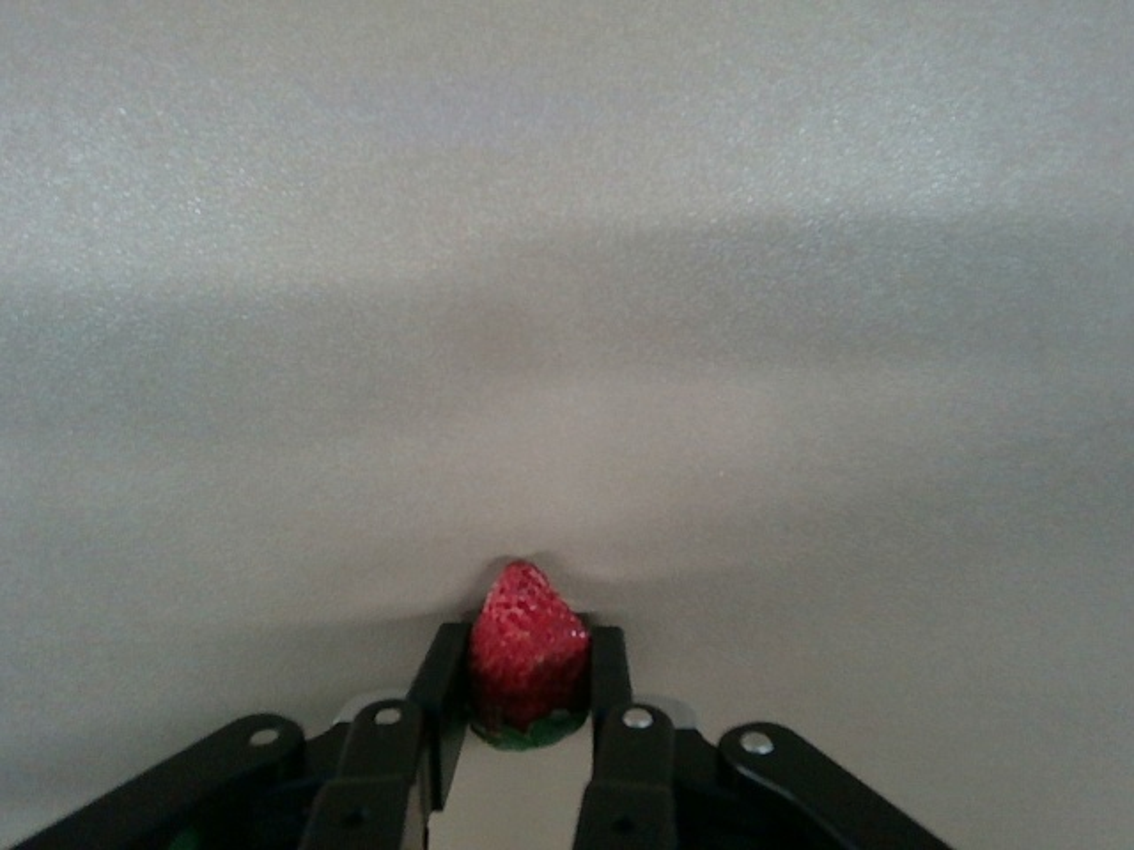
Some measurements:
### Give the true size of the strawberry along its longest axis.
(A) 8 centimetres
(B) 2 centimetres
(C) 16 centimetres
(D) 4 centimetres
D

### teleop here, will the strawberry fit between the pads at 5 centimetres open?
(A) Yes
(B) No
A

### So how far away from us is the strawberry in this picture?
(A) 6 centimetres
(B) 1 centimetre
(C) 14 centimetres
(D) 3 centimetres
C

